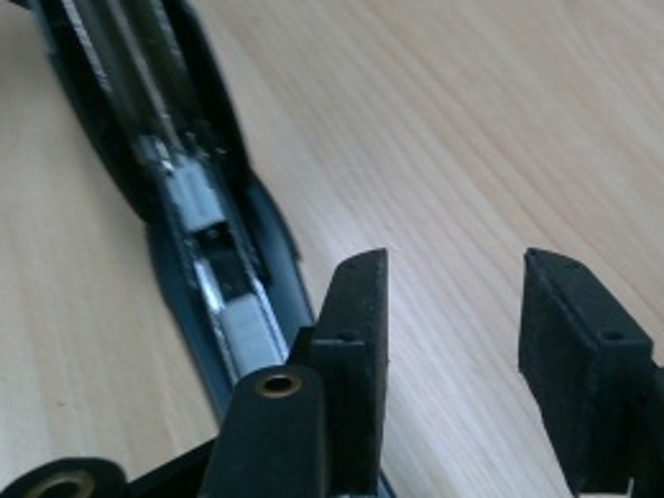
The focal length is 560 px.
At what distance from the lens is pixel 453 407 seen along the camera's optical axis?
0.613ft

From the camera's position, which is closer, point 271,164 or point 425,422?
point 425,422

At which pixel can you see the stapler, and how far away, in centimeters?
[187, 195], 19.8 centimeters

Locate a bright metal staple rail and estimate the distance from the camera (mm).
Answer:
(205, 228), 189 mm

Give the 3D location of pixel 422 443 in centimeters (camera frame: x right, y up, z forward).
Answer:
(3.1, -6.5, 18.2)

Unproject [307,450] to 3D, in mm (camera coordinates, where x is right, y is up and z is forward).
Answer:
(-2, -21, 59)

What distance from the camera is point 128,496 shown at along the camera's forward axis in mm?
62

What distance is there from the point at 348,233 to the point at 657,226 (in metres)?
0.130

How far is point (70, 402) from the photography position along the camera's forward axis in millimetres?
207

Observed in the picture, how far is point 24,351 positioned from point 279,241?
0.102 metres

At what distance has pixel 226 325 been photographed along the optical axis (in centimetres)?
16.8

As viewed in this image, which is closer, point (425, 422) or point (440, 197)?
point (425, 422)

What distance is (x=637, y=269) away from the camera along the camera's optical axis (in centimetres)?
20.6

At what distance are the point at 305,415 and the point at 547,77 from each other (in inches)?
10.16

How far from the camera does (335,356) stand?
7.5 centimetres

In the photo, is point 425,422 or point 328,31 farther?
point 328,31

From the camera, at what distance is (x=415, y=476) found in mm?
177

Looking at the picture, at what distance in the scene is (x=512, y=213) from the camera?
8.99 inches
